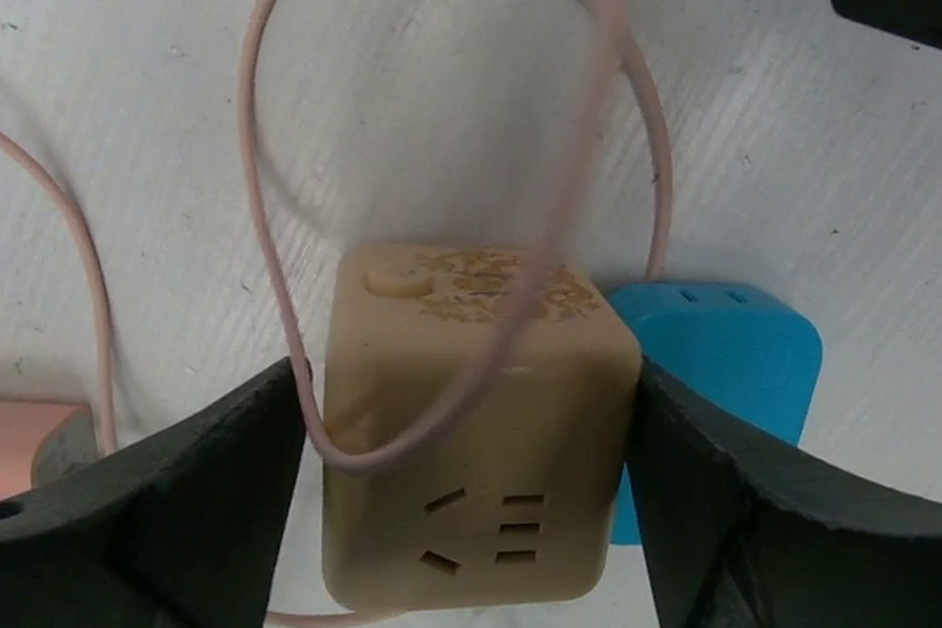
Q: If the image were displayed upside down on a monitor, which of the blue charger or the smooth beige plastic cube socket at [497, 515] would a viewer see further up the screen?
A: the smooth beige plastic cube socket
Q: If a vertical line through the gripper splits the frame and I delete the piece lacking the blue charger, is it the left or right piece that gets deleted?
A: left
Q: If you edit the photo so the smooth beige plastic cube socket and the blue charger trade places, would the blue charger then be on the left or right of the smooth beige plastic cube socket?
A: left
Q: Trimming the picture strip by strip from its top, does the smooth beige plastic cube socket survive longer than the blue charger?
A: yes
